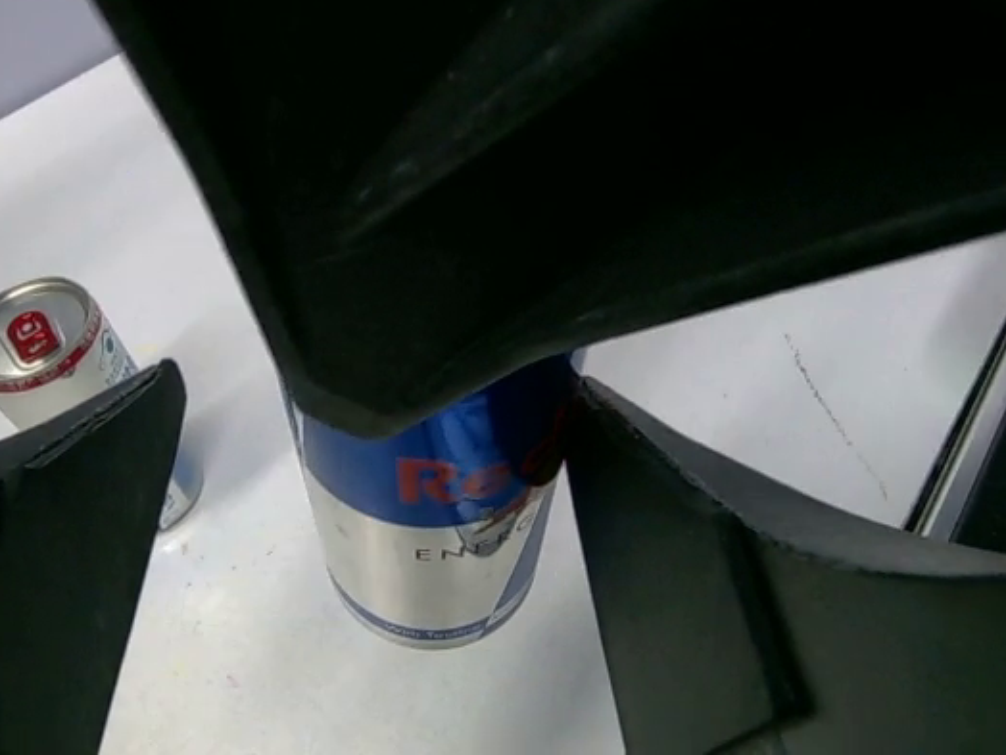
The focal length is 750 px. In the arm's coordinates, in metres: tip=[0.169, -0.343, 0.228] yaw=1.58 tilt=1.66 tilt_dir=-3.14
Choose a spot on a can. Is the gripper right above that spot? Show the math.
Can: pixel (43, 350)
Where the gripper would land: (435, 712)
Offset right in the image ≈ -0.137 m
Offset up in the image ≈ 0.087 m
Image right, in the arm's axes = (cos(yaw), sin(yaw)) = (cos(1.58), sin(1.58)) = (-0.009, 1.000)
Image up, in the arm's axes = (-sin(yaw), cos(yaw)) = (-1.000, -0.009)
Move = offset right · image right + offset up · image up = -0.137 · (-0.009, 1.000) + 0.087 · (-1.000, -0.009) = (-0.086, -0.138) m
Goal = tip + move = (0.169, -0.343) + (-0.086, -0.138) = (0.083, -0.481) m
Distance to move = √((-0.086)² + (-0.138)²) = 0.163 m
Lined up (within 0.02 m)? 0.163 ≥ 0.02, so no
